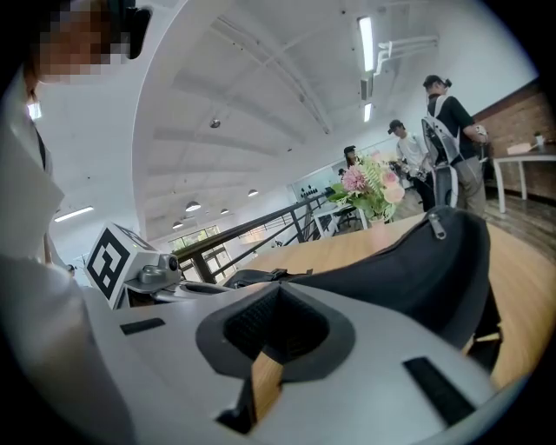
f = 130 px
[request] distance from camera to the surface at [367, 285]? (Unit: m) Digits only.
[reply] 0.11
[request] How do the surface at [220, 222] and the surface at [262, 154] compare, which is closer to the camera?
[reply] surface at [262, 154]
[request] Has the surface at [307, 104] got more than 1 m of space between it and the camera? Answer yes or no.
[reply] Yes
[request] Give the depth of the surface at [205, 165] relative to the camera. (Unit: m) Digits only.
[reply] 4.29
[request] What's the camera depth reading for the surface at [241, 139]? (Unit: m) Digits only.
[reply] 3.88
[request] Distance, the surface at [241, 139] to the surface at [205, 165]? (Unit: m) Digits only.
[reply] 1.68
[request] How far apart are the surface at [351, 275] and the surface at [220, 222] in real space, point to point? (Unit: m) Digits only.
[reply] 7.96
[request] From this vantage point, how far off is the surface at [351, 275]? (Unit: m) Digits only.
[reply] 0.13
